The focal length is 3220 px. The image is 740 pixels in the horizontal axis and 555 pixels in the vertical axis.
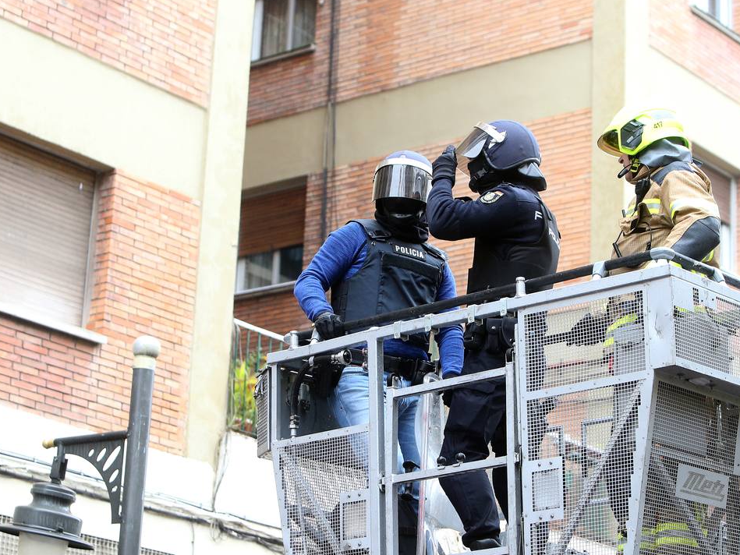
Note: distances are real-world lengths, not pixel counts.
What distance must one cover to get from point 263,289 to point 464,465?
24.4 m

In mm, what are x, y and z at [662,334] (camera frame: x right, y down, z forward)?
(1194, 231, 13158)

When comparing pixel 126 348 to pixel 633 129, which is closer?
pixel 633 129

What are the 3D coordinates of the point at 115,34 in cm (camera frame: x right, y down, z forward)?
(-223, -213, 2829)

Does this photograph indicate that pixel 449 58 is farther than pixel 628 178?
Yes

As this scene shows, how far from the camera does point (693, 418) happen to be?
540 inches

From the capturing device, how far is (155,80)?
2891cm

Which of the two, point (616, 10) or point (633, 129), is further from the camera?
point (616, 10)

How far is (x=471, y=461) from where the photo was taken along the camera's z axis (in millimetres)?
14258

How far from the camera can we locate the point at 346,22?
40.1 meters

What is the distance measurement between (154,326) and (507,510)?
13994 millimetres

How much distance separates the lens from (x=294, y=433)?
620 inches

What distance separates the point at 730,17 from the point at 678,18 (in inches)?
104

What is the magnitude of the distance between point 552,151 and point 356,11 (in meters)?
5.65

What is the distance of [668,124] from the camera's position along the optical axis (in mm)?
15425

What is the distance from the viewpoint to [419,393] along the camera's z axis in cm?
1483

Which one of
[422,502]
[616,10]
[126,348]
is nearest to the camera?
[422,502]

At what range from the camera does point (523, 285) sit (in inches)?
560

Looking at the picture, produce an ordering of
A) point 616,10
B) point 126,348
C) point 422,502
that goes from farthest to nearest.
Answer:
point 616,10
point 126,348
point 422,502

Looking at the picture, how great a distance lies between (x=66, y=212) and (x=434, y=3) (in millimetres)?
11803

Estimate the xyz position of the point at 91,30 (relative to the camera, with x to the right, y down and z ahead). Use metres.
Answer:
(-2.40, -2.14, 27.87)

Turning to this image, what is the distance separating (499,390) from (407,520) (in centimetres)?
90

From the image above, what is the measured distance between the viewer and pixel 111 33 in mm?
28222
